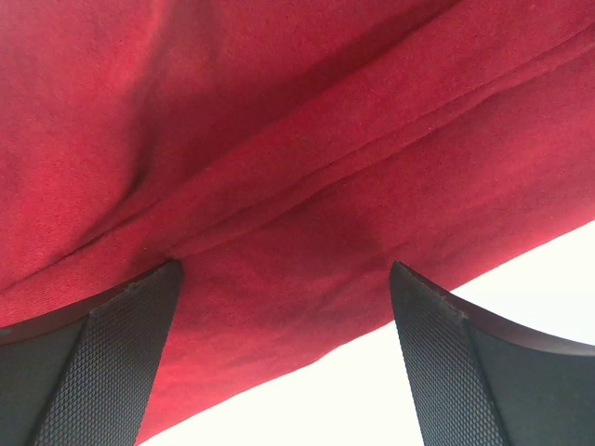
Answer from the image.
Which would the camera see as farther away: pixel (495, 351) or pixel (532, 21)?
pixel (532, 21)
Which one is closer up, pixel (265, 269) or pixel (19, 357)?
pixel (19, 357)
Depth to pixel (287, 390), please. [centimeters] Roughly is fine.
20
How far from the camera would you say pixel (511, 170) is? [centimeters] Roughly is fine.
14
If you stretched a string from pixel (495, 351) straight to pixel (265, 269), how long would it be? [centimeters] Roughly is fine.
10
